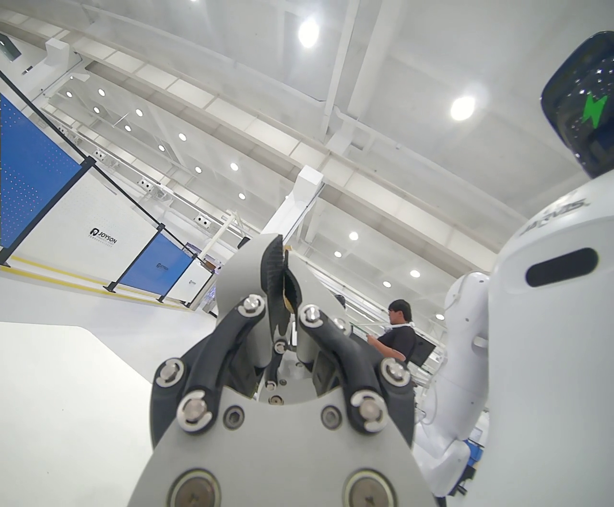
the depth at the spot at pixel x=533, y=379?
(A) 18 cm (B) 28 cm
A

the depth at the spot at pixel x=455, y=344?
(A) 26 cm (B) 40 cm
B

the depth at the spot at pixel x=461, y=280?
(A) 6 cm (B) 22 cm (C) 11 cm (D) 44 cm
D

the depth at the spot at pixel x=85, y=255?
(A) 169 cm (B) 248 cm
B

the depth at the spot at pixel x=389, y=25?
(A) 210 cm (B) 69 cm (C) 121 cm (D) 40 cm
A

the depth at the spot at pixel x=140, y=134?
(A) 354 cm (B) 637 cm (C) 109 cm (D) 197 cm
B

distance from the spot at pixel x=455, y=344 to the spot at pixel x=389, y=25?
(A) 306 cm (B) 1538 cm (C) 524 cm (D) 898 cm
A

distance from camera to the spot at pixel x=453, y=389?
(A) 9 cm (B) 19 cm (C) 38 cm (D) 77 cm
C

